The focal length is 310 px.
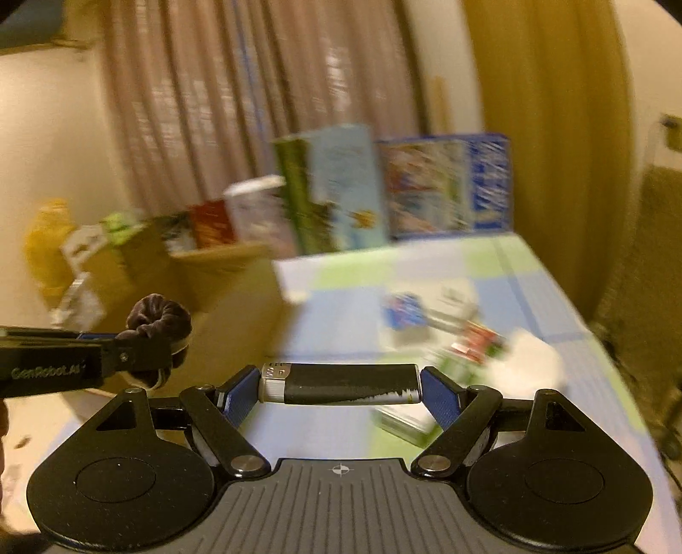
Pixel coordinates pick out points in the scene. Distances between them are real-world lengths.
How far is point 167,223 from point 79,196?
70.6 cm

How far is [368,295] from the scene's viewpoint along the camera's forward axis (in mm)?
549

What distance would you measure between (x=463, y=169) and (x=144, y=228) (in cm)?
133.4

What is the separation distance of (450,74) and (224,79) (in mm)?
1170

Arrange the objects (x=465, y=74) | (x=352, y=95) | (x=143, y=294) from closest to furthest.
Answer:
(x=143, y=294) → (x=465, y=74) → (x=352, y=95)

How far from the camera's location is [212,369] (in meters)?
0.32

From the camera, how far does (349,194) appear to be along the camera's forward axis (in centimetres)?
64.2

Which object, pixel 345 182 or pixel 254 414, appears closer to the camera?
pixel 254 414

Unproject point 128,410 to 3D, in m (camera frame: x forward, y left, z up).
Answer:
(0.070, 0.059, -0.032)

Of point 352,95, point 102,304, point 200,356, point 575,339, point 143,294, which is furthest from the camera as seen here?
point 352,95

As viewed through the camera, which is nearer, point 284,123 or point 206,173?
point 284,123

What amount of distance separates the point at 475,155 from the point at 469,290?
30.2 centimetres

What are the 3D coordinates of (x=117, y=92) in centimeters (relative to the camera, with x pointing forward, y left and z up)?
(133.6, 142.1, 128.8)

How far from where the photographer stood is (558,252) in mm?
751

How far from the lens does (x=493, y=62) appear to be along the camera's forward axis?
0.53m

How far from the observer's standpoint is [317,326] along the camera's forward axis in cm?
50.1

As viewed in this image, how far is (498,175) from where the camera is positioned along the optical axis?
58.8cm

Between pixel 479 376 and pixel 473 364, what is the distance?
22 millimetres

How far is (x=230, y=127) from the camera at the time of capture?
1440mm

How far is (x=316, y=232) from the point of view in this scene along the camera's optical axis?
2.285 ft

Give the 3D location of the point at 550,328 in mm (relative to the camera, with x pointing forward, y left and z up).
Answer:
(381, -298, -48)

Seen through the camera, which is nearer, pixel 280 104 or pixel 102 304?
pixel 102 304

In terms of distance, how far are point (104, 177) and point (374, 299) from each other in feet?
6.83
